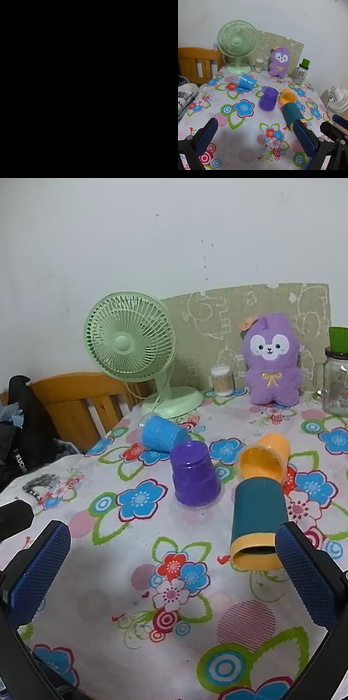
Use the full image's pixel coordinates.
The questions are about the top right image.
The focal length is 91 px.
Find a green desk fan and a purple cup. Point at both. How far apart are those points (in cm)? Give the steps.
Green desk fan: pixel (237, 46), depth ~ 41.3 cm
Purple cup: pixel (268, 99), depth ~ 32.6 cm
Gap across the image ~ 29.6 cm
Depth gap = 41.3 - 32.6 = 8.7 cm
Straight-line distance = sqrt(gap across the image**2 + depth gap**2) = sqrt(29.6**2 + 8.7**2) = 30.9 cm
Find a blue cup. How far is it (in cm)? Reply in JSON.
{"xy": [246, 82], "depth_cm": 41.9}
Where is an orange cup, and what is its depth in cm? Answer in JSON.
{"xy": [287, 96], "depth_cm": 41.4}
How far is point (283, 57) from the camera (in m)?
0.563
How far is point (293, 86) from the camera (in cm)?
56.0
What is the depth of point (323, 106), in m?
0.449
